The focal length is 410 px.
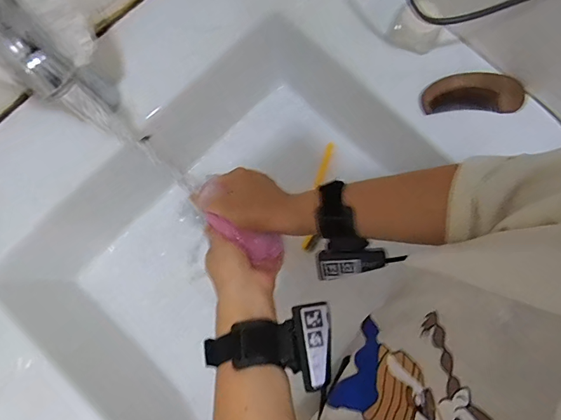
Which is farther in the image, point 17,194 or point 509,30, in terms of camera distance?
point 17,194

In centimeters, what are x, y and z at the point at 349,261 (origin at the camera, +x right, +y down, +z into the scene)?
(7.0, 5.1, 40.9)

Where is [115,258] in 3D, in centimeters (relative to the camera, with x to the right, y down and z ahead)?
(-21.8, 6.5, 58.8)

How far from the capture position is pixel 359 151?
61.4cm

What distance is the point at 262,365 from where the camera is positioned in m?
0.333

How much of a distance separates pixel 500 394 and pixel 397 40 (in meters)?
0.417

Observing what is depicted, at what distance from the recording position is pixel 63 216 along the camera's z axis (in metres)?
0.557

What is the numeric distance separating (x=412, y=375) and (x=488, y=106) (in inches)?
14.11

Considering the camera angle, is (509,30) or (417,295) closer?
(417,295)

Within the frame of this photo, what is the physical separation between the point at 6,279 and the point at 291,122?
0.407 meters

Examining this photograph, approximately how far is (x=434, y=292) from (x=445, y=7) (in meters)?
0.454

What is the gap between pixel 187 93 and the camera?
54.7 cm

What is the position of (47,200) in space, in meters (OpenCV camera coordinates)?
(-0.286, -0.013, 0.548)

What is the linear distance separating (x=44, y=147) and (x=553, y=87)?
608 millimetres

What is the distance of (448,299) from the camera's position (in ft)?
0.826

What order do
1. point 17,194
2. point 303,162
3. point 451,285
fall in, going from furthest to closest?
point 303,162
point 17,194
point 451,285

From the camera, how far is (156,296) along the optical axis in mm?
603

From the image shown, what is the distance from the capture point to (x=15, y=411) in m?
0.467

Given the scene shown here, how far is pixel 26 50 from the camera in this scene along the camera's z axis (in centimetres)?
27.7

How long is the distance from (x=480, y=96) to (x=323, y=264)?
28.1 centimetres

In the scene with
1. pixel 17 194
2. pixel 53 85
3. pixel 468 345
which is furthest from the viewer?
pixel 17 194

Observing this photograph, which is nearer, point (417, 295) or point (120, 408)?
point (417, 295)

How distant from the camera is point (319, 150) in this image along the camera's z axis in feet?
2.101
